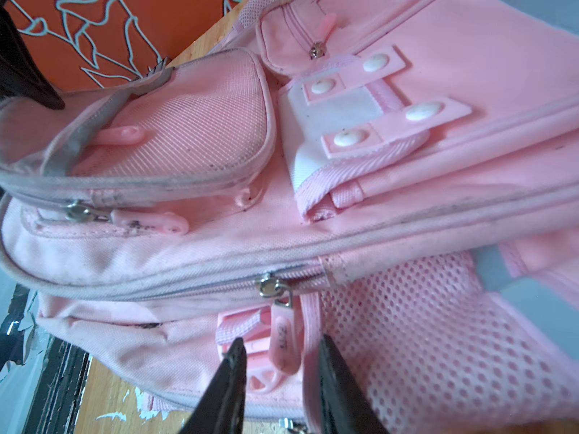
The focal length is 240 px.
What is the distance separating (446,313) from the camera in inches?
3.78

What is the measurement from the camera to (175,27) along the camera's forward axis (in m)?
0.492

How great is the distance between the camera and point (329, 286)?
9.7cm

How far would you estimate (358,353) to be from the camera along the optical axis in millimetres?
97

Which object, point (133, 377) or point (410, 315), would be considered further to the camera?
point (133, 377)

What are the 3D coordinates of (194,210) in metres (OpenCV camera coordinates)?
(-0.045, -0.003, 0.114)

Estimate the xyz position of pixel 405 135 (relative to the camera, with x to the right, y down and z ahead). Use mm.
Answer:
(44, -29, 94)

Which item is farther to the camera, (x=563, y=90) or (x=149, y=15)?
(x=149, y=15)

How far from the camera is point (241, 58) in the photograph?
0.198m

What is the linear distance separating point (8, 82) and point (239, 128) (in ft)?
0.442

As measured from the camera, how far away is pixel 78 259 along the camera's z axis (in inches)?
4.44

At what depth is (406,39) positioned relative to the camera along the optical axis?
141 mm

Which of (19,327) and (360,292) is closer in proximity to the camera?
(360,292)

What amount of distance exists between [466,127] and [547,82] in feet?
0.108

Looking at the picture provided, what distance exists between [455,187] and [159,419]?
0.880 ft

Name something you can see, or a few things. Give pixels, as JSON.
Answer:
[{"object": "mesh side pocket", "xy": [430, 338]}]

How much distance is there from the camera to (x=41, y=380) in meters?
0.324

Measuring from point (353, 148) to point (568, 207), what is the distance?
0.228 feet
